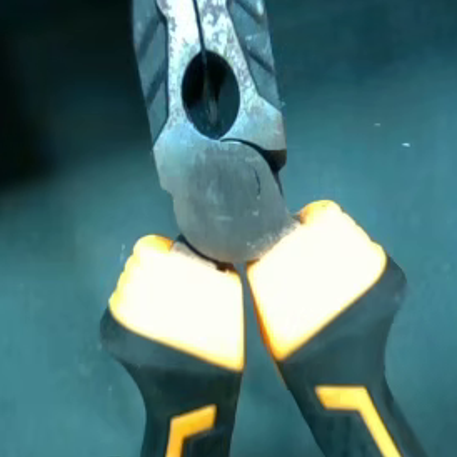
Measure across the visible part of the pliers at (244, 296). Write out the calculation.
Physical span: about 3.9 cm
Edges: (105, 313), (404, 277)
Apparent span = sqrt((404 - 105)^2 + (313 - 277)^2) = 301 px
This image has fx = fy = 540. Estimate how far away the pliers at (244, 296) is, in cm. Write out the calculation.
Depth = focal length * physical span / apparent span = 540 * 3.9 / 301 = 7.0 cm
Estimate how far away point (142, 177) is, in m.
0.147
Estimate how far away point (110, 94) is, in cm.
14.4
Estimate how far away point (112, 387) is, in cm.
15.4
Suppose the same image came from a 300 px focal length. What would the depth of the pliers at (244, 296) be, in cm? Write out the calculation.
Depth = focal length * physical span / apparent span = 300 * 3.9 / 301 = 3.9 cm
